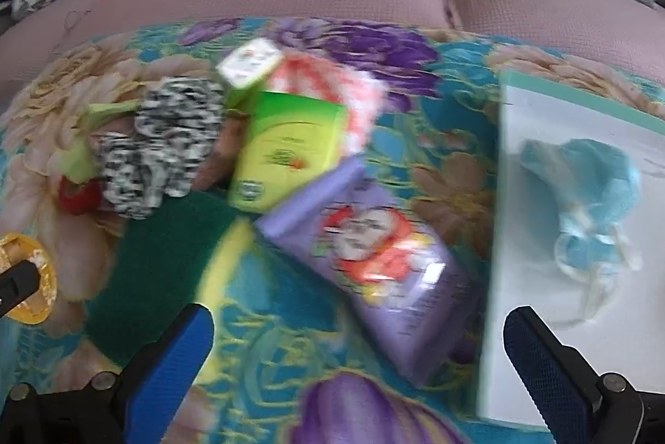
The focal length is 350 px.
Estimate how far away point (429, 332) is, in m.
0.145
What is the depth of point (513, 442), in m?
0.121
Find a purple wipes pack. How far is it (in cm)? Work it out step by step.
Location: (341, 225)
Opposite edges: (303, 186), (457, 341)
Size in the image = √((457 − 303)² + (341 − 186)²) = 218 px
Actual size ≈ 10.1 cm
Depth = focal length × actual size ÷ size in the image = 350 × 10.1 ÷ 218 = 16.2 cm
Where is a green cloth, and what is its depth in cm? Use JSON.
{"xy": [165, 250], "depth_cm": 14.8}
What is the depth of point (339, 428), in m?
0.131
